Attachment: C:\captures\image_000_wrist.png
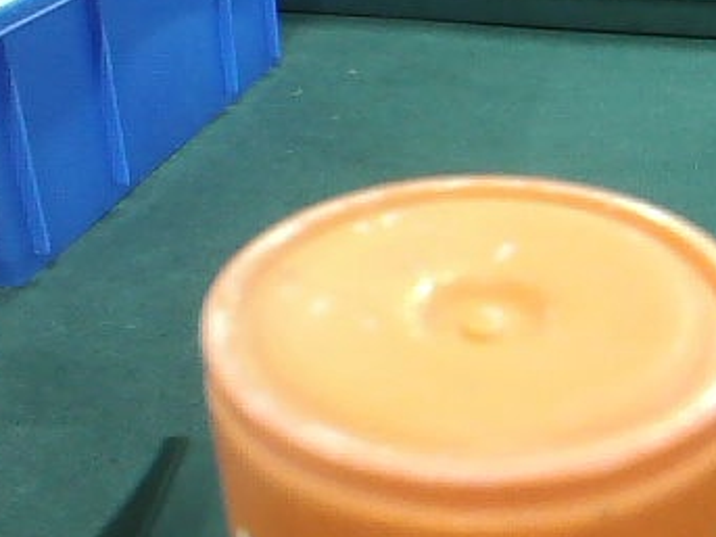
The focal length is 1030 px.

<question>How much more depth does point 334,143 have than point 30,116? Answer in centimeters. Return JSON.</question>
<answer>{"estimate_cm": 19.4}</answer>
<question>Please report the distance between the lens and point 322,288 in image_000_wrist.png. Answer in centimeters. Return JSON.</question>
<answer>{"estimate_cm": 8.7}</answer>
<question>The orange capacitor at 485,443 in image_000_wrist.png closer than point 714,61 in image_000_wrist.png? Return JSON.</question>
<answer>{"estimate": true}</answer>
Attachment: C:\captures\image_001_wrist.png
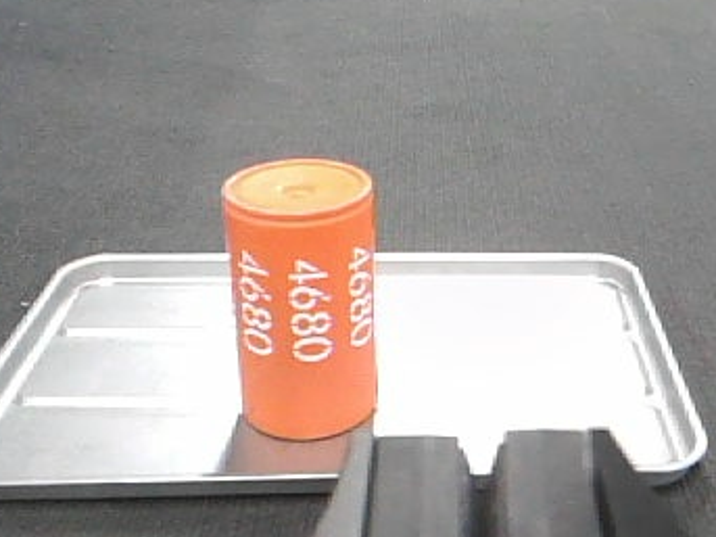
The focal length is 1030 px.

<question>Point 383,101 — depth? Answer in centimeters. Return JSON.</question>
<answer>{"estimate_cm": 62.7}</answer>
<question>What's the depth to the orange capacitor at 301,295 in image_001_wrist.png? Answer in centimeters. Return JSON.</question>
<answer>{"estimate_cm": 31.1}</answer>
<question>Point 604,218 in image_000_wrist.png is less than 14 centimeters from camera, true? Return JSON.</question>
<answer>{"estimate": true}</answer>
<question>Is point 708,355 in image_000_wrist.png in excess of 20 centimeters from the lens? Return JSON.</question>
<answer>{"estimate": false}</answer>
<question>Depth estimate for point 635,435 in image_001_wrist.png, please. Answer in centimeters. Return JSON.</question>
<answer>{"estimate_cm": 33.1}</answer>
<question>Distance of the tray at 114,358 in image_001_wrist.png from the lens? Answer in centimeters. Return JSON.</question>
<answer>{"estimate_cm": 38.3}</answer>
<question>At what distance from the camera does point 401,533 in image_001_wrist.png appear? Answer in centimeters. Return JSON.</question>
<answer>{"estimate_cm": 9.7}</answer>
